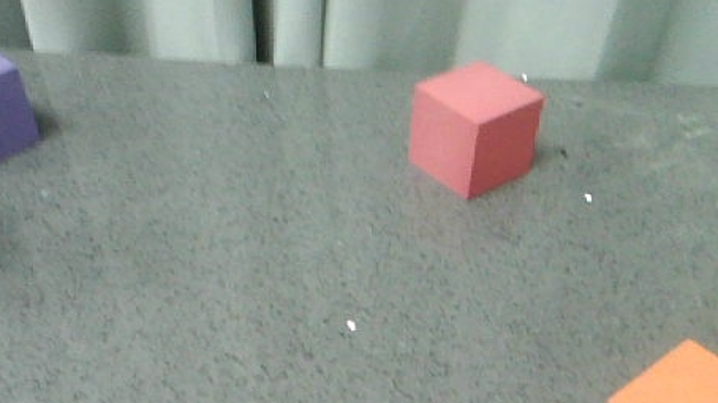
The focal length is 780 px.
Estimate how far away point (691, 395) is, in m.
0.329
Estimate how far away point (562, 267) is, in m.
0.481
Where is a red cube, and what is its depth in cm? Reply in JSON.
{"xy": [473, 112], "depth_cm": 49.8}
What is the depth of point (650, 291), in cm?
46.7
